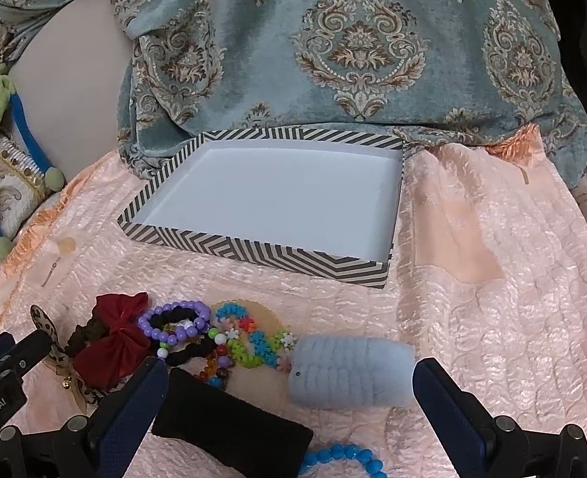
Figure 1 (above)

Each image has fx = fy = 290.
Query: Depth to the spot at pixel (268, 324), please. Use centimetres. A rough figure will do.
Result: 24 cm
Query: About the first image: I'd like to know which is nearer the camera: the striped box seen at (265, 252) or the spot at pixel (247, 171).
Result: The striped box seen at (265, 252)
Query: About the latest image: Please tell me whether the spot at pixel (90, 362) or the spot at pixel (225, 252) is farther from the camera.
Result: The spot at pixel (225, 252)
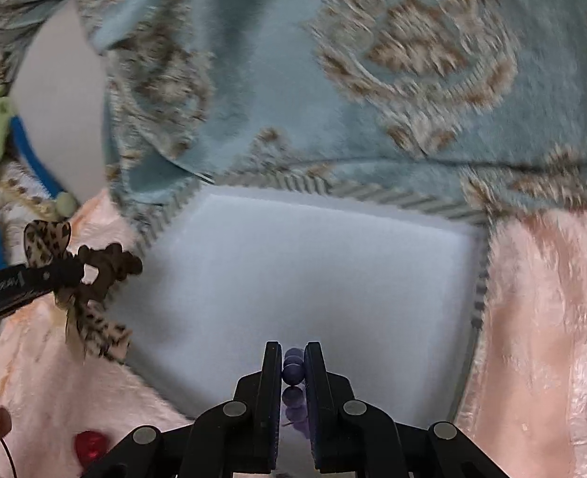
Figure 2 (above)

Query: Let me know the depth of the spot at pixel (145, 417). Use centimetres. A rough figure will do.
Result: 19 cm
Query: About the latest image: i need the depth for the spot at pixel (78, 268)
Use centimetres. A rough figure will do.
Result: 19 cm
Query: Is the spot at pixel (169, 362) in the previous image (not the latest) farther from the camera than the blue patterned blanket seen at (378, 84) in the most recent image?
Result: No
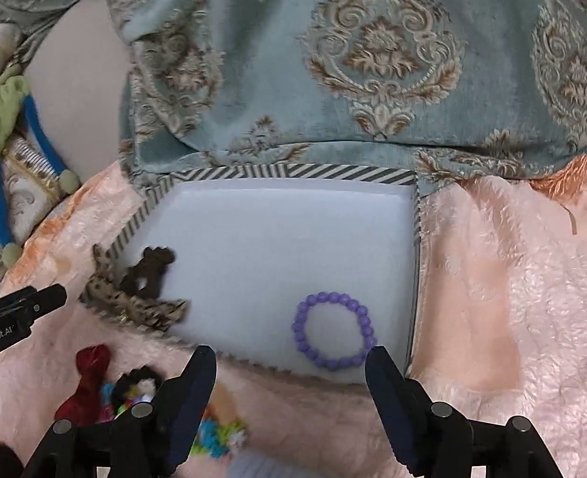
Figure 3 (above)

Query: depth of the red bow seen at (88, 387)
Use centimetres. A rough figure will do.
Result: 19 cm
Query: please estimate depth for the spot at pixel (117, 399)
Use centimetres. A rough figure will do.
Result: 19 cm
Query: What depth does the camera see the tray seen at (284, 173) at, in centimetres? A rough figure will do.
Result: 34 cm
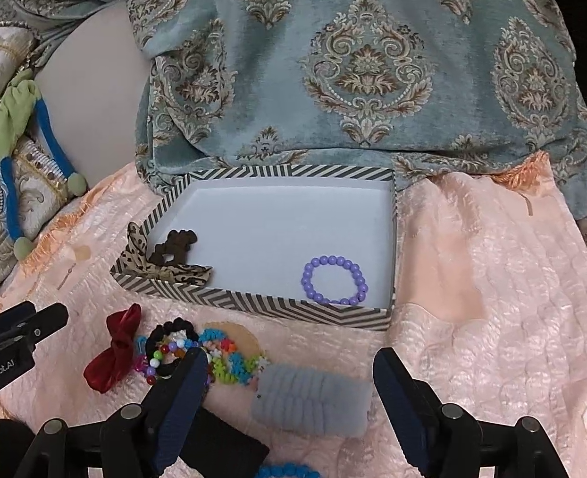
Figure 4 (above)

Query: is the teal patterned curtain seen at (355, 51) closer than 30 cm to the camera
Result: No
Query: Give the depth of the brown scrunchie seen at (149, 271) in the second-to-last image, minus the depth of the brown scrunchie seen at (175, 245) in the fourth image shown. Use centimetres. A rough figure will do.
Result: -7 cm
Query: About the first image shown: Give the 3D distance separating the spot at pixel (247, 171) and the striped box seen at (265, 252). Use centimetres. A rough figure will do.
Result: 19 cm
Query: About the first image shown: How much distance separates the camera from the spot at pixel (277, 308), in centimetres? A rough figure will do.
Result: 25 cm
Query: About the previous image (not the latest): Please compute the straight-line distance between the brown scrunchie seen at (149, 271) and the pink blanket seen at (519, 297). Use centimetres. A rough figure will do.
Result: 37 cm
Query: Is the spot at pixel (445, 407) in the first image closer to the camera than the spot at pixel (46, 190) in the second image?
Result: Yes
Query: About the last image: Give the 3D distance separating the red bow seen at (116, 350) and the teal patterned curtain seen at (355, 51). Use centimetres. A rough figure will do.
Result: 52 cm
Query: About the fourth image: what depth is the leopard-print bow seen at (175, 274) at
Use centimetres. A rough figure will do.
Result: 31 cm
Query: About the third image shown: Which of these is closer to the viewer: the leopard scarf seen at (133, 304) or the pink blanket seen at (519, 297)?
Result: The pink blanket
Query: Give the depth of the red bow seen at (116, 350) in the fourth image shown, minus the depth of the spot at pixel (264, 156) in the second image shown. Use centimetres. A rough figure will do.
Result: -10 cm
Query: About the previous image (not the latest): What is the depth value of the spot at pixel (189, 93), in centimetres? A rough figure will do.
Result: 42 cm
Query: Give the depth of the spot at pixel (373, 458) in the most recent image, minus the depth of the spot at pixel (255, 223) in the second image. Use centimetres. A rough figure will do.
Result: -15 cm
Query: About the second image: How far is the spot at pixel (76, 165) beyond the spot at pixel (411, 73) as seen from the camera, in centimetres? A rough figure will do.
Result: 31 cm
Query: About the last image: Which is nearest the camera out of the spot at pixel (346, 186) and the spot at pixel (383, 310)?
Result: The spot at pixel (383, 310)
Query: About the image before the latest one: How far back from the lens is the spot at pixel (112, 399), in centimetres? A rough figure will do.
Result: 19 cm
